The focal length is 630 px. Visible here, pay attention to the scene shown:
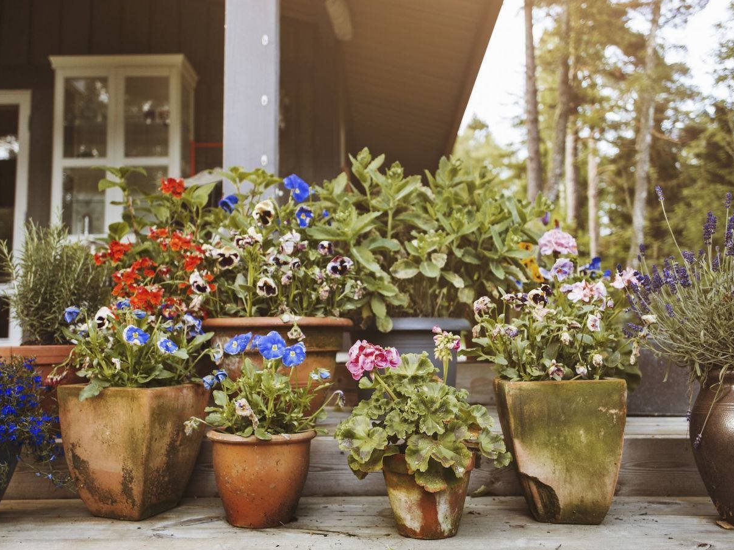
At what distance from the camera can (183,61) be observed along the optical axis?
4.30 m

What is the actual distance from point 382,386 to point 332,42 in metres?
3.68

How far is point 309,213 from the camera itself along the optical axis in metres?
2.03

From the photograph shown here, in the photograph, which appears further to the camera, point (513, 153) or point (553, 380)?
point (513, 153)

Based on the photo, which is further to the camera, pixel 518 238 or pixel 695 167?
pixel 695 167

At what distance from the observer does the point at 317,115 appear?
15.0ft

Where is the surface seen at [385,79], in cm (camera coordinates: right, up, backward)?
(17, 177, -574)

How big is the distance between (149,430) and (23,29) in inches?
161

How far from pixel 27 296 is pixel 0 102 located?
118 inches

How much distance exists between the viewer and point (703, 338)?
4.94 ft

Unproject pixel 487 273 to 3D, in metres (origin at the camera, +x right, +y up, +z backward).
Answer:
(0.42, 0.01, -2.20)

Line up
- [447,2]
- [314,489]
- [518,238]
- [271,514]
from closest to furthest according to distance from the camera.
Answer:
1. [271,514]
2. [314,489]
3. [518,238]
4. [447,2]

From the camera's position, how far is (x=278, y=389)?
1478 mm

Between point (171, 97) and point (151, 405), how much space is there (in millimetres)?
3262

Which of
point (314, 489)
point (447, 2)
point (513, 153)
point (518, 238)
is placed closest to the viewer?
point (314, 489)

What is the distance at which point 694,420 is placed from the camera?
5.05 ft

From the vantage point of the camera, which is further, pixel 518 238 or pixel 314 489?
pixel 518 238

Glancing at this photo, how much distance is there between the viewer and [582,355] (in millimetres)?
1556

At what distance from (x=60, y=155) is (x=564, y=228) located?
10.8 feet

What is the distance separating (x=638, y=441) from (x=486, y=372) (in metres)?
0.80

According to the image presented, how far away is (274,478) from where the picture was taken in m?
1.45

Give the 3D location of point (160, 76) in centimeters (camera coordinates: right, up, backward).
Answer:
(-141, 135, -430)

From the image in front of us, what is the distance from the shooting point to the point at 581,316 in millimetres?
1725
